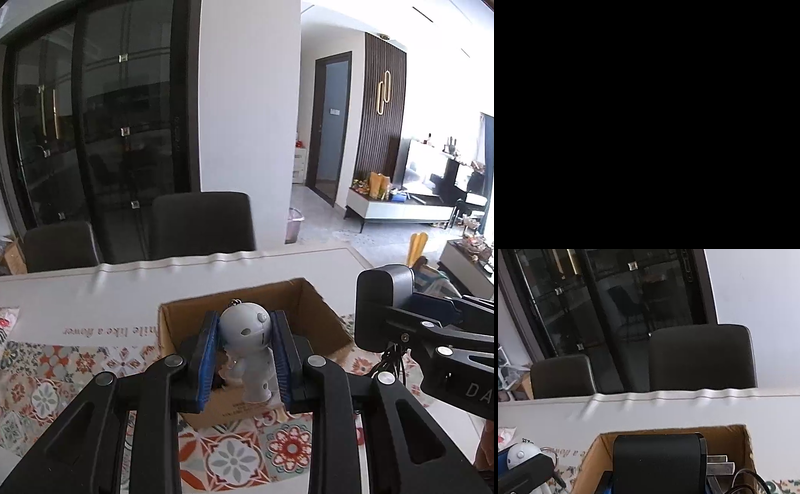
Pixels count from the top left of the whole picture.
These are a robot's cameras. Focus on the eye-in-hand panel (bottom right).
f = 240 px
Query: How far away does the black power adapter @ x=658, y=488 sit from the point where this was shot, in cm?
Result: 10.0 cm
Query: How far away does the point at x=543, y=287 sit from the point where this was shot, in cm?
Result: 180.3 cm
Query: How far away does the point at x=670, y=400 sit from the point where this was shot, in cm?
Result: 67.7 cm
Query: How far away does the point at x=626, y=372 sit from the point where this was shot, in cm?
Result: 195.1 cm
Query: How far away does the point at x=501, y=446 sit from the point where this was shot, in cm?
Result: 66.9 cm
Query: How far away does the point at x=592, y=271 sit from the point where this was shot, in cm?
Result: 157.9 cm
